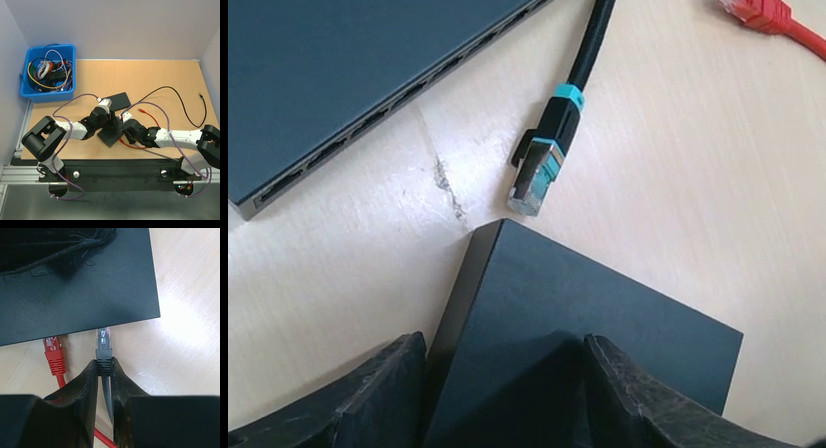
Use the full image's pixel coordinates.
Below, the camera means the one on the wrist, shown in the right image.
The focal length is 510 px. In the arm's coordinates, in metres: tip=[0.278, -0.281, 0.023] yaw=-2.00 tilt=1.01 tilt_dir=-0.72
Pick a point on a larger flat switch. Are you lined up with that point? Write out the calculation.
Larger flat switch: at (300, 65)
Where the gripper would land if lowered straight down: (503, 345)
Offset right in the picture ≈ -0.057 m
Offset up in the picture ≈ 0.067 m
Picture right, in the arm's axes = (cos(yaw), sin(yaw)) = (cos(-2.00), sin(-2.00)) = (-0.416, -0.909)
Picture up, in the arm's axes = (-sin(yaw), cos(yaw)) = (0.909, -0.416)
Move = offset right × picture right + offset up × picture up = -0.057 × (-0.416, -0.909) + 0.067 × (0.909, -0.416) = (0.085, 0.024) m
Goal = tip + move = (0.278, -0.281) + (0.085, 0.024) = (0.363, -0.257) m
Length of the move = √(0.085² + 0.024²) = 0.088 m
Lined up (within 0.02 m)? 0.088 ≥ 0.02, so no
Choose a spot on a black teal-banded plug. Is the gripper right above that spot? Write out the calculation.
Black teal-banded plug: at (543, 167)
Where the gripper would land if lowered straight down: (503, 345)
Offset right in the picture ≈ 0.014 m
Offset up in the picture ≈ 0.055 m
Picture right, in the arm's axes = (cos(yaw), sin(yaw)) = (cos(-2.00), sin(-2.00)) = (-0.416, -0.909)
Picture up, in the arm's axes = (-sin(yaw), cos(yaw)) = (0.909, -0.416)
Move = offset right × picture right + offset up × picture up = 0.014 × (-0.416, -0.909) + 0.055 × (0.909, -0.416) = (0.044, -0.036) m
Goal = tip + move = (0.278, -0.281) + (0.044, -0.036) = (0.322, -0.317) m
Length of the move = √(0.044² + (-0.036)²) = 0.057 m
Lined up (within 0.02 m)? 0.057 ≥ 0.02, so no
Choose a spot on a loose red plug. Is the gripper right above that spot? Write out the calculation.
Loose red plug: at (747, 0)
Where the gripper would land if lowered straight down: (503, 345)
Offset right in the picture ≈ 0.105 m
Offset up in the picture ≈ 0.134 m
Picture right, in the arm's axes = (cos(yaw), sin(yaw)) = (cos(-2.00), sin(-2.00)) = (-0.416, -0.909)
Picture up, in the arm's axes = (-sin(yaw), cos(yaw)) = (0.909, -0.416)
Move = offset right × picture right + offset up × picture up = 0.105 × (-0.416, -0.909) + 0.134 × (0.909, -0.416) = (0.078, -0.151) m
Goal = tip + move = (0.278, -0.281) + (0.078, -0.151) = (0.356, -0.432) m
Length of the move = √(0.078² + (-0.151)²) = 0.170 m
Lined up (within 0.02 m)? 0.170 ≥ 0.02, so no
